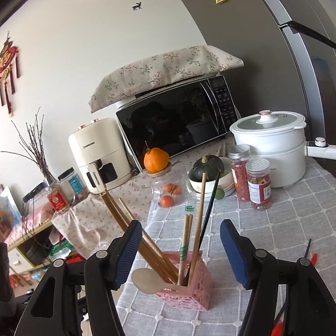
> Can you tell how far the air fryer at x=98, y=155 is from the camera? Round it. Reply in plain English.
The air fryer at x=98, y=155 appears at a camera distance of 0.60 m.
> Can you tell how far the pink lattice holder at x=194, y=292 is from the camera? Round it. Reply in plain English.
The pink lattice holder at x=194, y=292 appears at a camera distance of 0.16 m.
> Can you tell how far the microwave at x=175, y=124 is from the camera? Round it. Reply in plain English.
The microwave at x=175, y=124 appears at a camera distance of 0.58 m.
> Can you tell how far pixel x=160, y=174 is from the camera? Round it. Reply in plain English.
Pixel x=160, y=174 appears at a camera distance of 0.50 m.
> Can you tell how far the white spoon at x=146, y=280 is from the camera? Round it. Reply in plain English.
The white spoon at x=146, y=280 appears at a camera distance of 0.16 m.
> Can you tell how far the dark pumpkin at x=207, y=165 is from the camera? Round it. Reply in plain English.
The dark pumpkin at x=207, y=165 appears at a camera distance of 0.45 m.
